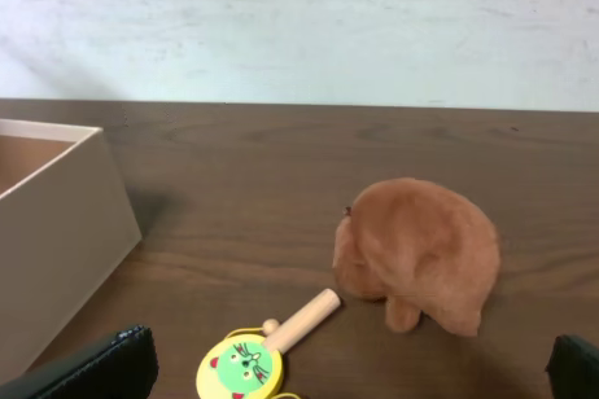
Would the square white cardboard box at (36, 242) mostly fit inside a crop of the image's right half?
No.
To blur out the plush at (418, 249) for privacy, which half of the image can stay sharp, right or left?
Left.
